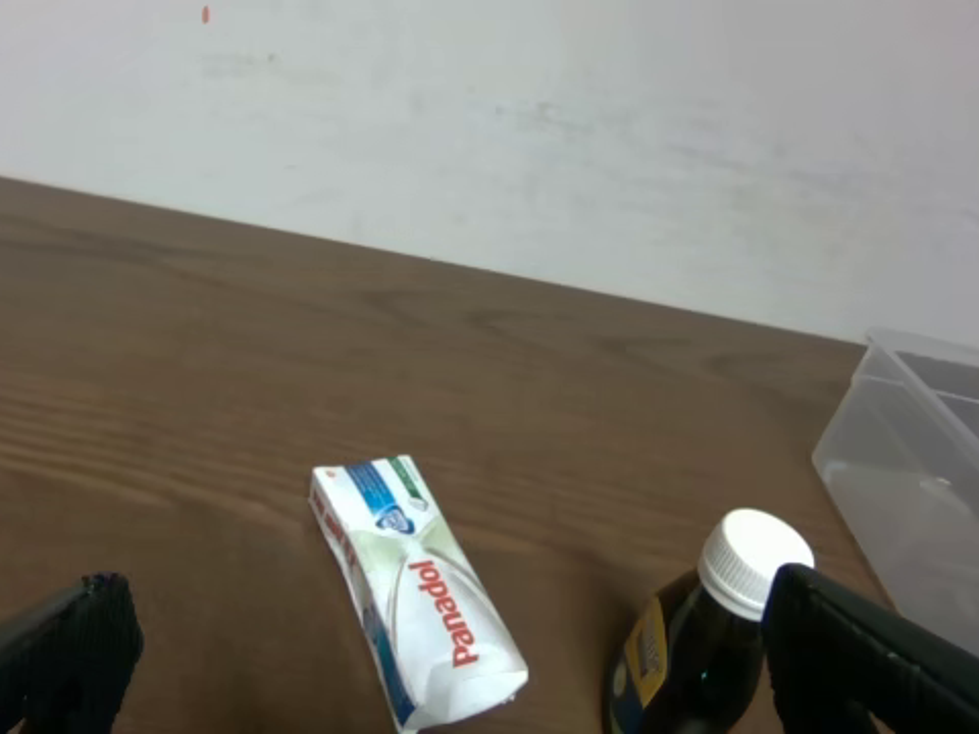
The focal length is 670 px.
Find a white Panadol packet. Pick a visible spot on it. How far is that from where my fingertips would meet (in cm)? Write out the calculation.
Where the fingertips would meet: at (431, 603), depth ≈ 9.5 cm
White Panadol packet: at (417, 594), depth ≈ 26.3 cm
Ahead = object depth - fingertip depth = 26.3 - 9.5 = 16.8 cm
Right of the fingertips ≈ -0.7 cm
Down from the fingertips ≈ 5.6 cm
Distance = √(ahead² + right² + down²) = √(16.8² + (-0.7)² + 5.6²) = 17.7 cm
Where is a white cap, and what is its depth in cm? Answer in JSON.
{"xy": [753, 559], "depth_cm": 20.3}
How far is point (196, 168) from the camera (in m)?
0.584
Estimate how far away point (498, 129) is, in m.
0.554
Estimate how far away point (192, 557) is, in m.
0.296
